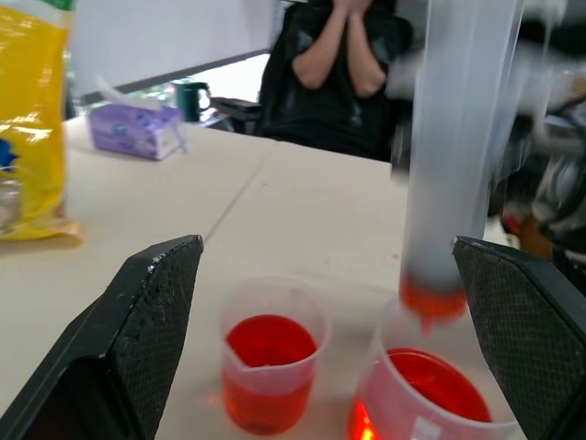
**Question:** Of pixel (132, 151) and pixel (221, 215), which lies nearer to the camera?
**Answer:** pixel (221, 215)

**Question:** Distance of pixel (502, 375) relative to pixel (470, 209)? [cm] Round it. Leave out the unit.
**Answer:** 8

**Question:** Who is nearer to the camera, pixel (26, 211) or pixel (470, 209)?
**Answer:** pixel (470, 209)

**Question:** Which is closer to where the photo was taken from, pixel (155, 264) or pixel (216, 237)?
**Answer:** pixel (155, 264)

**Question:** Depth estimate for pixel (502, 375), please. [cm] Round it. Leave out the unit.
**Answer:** 8

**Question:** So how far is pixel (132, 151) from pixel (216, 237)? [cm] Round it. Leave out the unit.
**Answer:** 25

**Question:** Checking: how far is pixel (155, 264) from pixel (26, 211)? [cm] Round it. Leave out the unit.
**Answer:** 39

